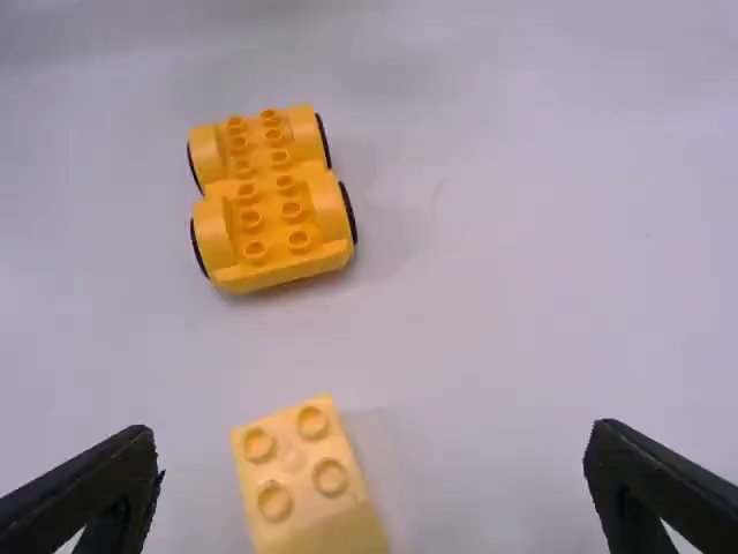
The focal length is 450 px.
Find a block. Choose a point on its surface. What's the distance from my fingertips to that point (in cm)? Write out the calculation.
Where the fingertips would meet: at (373, 448), depth ~ 9.5 cm
Block: at (302, 478), depth ~ 12.1 cm
Ahead = object depth - fingertip depth = 12.1 - 9.5 = 2.6 cm
Right of the fingertips ~ -1.9 cm
Down from the fingertips ~ 1.8 cm
Straight-line distance = sqrt(ahead**2 + right**2 + down**2) = sqrt(2.6**2 + (-1.9)**2 + 1.8**2) = 3.7 cm
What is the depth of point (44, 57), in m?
0.301
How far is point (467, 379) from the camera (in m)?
0.156
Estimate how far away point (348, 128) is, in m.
0.239
